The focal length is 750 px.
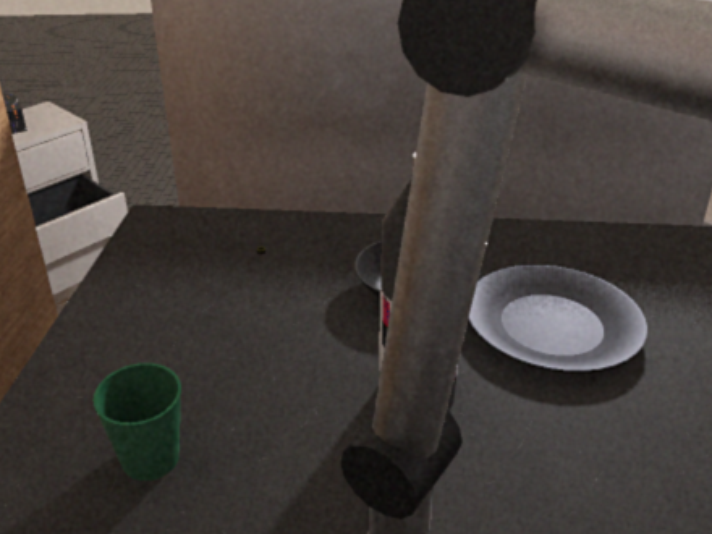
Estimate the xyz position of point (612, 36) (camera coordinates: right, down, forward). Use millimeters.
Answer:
(108, -99, 332)

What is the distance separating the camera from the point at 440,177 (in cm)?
41.1

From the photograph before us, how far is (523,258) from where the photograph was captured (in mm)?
1156

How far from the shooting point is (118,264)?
113.5 centimetres

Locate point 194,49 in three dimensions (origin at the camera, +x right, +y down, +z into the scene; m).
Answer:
(-0.311, -0.421, 1.400)

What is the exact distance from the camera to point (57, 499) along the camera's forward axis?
771 millimetres

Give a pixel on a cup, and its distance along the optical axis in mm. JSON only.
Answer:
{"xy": [138, 402], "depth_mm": 820}

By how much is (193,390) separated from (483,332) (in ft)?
1.210

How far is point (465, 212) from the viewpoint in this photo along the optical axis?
0.421 metres

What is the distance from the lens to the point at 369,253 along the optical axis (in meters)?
1.100

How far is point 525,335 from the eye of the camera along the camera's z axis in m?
1.001

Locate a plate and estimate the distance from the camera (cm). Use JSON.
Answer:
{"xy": [557, 317], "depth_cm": 103.2}

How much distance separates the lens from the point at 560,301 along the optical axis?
1.061 m
